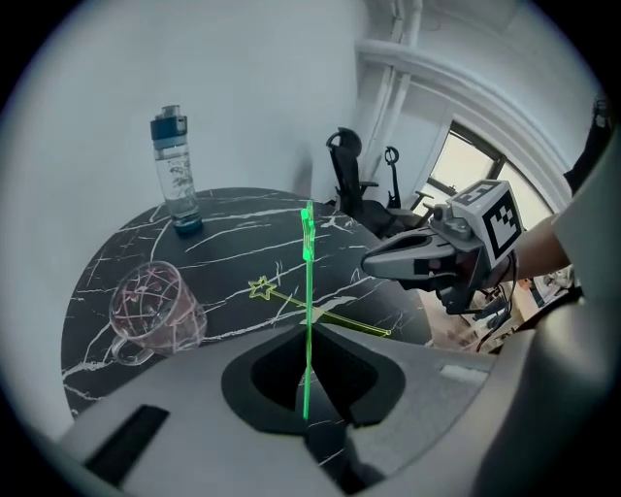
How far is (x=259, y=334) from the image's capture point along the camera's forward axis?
81 millimetres

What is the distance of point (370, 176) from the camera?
5.030 feet

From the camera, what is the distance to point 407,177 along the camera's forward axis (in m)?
1.414

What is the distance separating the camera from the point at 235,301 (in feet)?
0.658

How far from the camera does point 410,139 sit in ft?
3.831

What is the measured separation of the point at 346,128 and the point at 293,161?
456 millimetres

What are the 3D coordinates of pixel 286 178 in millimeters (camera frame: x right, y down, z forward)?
(-175, -551, 1046)

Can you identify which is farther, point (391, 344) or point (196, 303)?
point (196, 303)

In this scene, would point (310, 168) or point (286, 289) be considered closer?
point (286, 289)

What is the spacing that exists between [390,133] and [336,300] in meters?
1.822

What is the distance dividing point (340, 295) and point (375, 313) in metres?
0.072

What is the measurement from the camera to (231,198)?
0.427 meters

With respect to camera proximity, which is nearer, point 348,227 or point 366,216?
point 348,227

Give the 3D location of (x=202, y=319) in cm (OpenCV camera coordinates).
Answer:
(-14.2, 9.3, 15.7)

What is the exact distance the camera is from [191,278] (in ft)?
0.682

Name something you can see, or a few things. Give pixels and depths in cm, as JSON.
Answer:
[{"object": "round black marble table", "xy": [244, 218], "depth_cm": 35.9}, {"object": "thin yellow plastic star stick", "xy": [354, 323], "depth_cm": 21.0}]

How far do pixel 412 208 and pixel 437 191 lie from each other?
1.333 ft

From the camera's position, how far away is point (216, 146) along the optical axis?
0.496 metres
